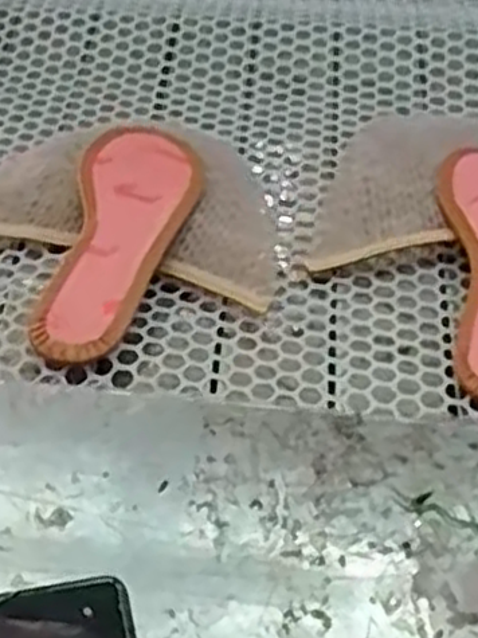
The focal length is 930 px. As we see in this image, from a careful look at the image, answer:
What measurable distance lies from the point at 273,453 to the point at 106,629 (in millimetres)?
124

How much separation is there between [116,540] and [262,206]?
0.272m

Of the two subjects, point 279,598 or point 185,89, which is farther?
point 185,89

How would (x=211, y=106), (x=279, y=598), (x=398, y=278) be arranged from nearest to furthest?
1. (x=279, y=598)
2. (x=398, y=278)
3. (x=211, y=106)

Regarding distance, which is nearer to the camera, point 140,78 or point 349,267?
point 349,267

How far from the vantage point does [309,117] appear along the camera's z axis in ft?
2.295

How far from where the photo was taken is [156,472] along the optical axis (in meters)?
0.435

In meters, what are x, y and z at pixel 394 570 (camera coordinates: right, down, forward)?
(0.069, 0.112, 0.409)

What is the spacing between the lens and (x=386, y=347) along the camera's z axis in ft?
1.753

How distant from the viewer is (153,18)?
75.8 centimetres

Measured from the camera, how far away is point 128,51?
72.4cm

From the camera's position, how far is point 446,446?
0.448 meters

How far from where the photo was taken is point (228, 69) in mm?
725

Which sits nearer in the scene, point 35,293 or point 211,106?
point 35,293

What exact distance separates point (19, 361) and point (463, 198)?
0.953 feet

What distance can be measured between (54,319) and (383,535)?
0.215m

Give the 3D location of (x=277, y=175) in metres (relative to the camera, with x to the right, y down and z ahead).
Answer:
(0.024, -0.093, 0.634)

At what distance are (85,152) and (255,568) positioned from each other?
34.5 cm

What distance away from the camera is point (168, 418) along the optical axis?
45.4 cm

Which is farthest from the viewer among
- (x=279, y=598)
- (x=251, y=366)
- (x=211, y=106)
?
(x=211, y=106)

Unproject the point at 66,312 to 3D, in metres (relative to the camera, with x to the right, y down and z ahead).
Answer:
(-0.097, -0.003, 0.516)

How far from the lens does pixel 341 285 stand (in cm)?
57.0

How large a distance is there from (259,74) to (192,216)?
0.594 feet
